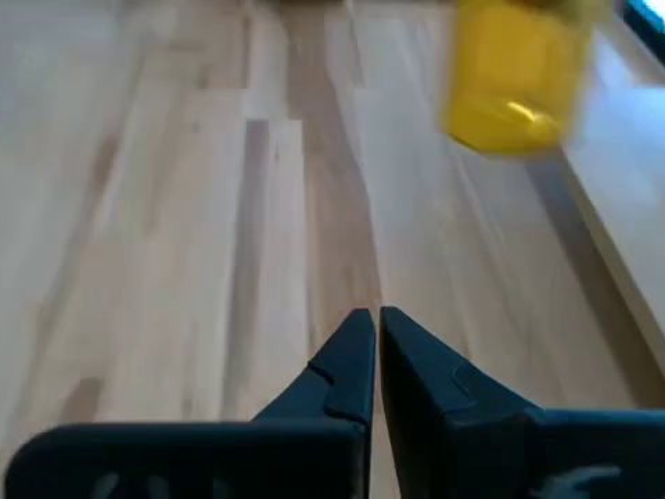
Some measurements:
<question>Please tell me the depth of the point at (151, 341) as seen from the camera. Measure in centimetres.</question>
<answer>24 cm</answer>
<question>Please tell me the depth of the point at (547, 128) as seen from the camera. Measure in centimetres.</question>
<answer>19 cm</answer>
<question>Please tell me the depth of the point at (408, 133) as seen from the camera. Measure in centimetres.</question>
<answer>35 cm</answer>
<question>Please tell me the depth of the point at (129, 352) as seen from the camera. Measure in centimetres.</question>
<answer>23 cm</answer>
